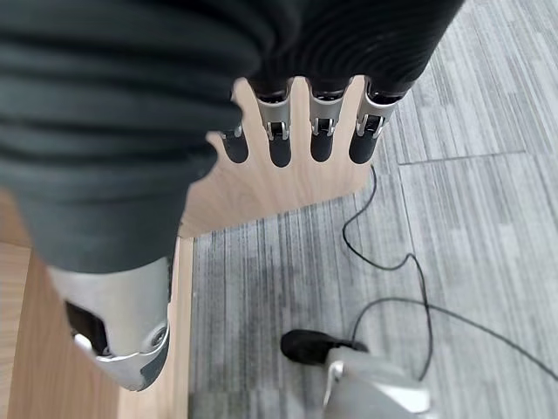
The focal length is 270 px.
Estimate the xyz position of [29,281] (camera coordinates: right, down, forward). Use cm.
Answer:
(-51.9, 12.8, 60.9)

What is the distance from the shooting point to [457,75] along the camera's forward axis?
69.2 centimetres

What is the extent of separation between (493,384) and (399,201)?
39.7cm

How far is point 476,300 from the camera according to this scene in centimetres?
55.9

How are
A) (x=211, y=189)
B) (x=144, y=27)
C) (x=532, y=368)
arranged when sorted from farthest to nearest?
(x=532, y=368) → (x=211, y=189) → (x=144, y=27)

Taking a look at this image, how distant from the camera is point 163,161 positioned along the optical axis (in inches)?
2.01

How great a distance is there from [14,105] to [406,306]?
657 mm

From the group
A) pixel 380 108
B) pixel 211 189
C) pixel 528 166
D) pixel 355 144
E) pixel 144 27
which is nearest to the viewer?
pixel 144 27

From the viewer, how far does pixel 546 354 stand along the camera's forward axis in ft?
1.702

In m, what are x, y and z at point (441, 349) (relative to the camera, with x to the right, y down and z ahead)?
(0.351, 0.250, 0.545)

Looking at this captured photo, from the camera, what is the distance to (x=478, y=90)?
0.675 m

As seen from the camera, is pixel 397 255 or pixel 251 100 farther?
pixel 397 255

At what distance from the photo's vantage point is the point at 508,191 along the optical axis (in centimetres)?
60.6

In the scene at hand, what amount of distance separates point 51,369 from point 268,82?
72.1 centimetres

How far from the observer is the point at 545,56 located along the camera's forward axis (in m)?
0.676

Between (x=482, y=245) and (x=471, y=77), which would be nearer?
(x=482, y=245)

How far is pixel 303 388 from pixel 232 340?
0.174 m

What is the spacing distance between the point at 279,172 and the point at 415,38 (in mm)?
361

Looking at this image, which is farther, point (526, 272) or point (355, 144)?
point (526, 272)

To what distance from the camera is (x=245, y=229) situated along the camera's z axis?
2.167ft

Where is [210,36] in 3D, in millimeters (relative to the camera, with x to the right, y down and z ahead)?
(-9, -32, 48)

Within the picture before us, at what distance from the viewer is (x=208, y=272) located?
0.646 meters

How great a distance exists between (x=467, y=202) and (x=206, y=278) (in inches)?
24.17
